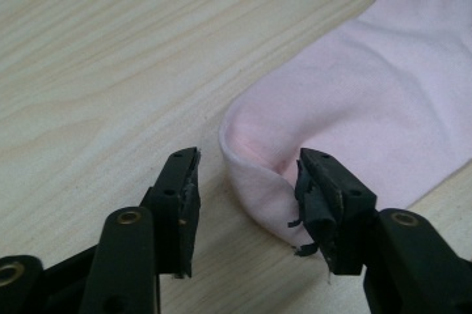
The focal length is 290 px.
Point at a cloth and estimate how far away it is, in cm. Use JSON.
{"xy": [383, 98], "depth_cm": 10.3}
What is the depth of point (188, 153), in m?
0.10
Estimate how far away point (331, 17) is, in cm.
14.5
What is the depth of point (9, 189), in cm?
12.4
